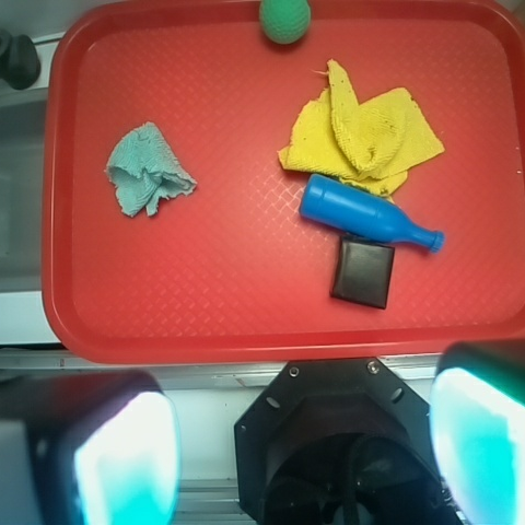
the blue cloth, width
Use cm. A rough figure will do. about 6 centimeters
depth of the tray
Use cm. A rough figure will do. about 28 centimeters
